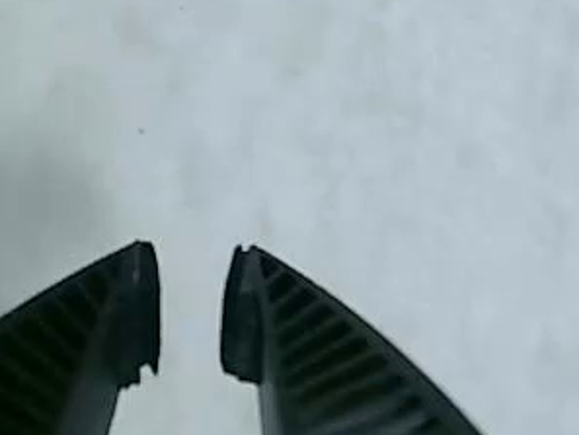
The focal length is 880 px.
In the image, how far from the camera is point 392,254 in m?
0.168

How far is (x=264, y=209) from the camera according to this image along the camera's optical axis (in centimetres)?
15.8

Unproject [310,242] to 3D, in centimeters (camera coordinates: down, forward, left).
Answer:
(0.5, 16.1, -0.4)

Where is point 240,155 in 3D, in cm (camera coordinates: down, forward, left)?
(-1.1, 15.7, 0.9)

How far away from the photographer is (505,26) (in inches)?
7.32

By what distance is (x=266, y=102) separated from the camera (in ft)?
0.527

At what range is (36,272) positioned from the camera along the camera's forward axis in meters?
0.139

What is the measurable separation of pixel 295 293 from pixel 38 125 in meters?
0.055

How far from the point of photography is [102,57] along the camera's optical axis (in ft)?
0.485

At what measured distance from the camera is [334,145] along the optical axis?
0.165m

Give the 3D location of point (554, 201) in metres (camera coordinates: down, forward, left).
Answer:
(-0.004, 0.185, -0.053)

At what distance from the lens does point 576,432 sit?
0.181m

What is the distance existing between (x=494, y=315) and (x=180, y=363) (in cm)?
6.4

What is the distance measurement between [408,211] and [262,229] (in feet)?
0.100

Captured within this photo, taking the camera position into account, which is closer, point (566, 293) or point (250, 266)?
point (250, 266)

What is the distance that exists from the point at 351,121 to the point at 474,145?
2.7 centimetres

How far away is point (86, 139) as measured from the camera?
0.476ft

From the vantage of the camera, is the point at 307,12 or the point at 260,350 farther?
the point at 307,12

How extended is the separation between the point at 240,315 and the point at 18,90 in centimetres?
5.6

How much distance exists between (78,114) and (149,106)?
13 millimetres
